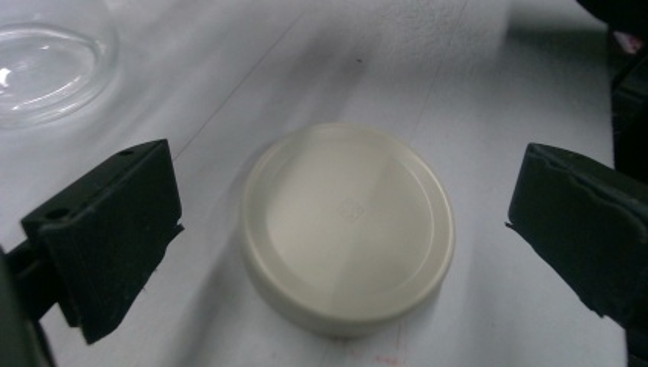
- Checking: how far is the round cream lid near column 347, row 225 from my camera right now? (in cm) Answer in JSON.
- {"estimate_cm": 12.2}
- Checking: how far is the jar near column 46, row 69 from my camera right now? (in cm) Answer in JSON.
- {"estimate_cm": 16.1}
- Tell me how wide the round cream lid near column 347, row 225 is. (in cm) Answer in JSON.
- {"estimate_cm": 8.2}
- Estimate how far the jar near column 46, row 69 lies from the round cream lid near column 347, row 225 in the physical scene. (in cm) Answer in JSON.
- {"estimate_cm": 16.6}
